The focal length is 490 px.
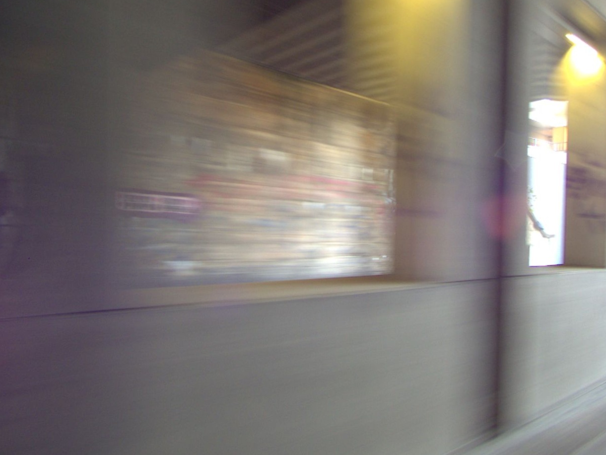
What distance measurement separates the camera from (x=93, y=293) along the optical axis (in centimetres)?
777

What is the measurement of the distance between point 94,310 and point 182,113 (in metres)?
6.79

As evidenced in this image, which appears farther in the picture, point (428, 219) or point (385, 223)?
point (385, 223)

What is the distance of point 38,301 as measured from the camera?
7.23 meters

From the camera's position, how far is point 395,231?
3.23m

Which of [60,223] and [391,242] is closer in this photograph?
[391,242]

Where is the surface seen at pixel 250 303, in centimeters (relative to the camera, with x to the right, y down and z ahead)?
(-94, 132, 882)

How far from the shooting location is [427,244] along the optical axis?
305cm

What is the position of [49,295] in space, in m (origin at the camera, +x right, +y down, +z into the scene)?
(-3.83, 0.99, 7.34)

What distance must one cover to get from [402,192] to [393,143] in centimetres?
32

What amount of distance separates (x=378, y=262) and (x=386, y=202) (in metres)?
0.39

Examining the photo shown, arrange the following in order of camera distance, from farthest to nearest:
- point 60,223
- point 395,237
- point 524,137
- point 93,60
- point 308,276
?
point 60,223
point 524,137
point 395,237
point 308,276
point 93,60

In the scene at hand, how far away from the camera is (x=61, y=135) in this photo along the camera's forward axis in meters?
7.47

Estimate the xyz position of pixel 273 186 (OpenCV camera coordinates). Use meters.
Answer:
(-0.62, -0.82, 10.18)

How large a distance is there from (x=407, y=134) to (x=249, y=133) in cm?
694

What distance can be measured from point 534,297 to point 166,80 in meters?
3.08

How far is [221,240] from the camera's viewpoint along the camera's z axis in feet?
30.8

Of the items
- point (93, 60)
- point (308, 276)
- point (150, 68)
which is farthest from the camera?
point (308, 276)

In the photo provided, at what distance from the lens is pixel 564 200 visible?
17.9 ft

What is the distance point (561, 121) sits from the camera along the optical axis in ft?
18.1

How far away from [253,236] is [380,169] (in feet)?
22.2

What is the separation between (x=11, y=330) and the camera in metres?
6.24

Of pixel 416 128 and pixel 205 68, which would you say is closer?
pixel 205 68
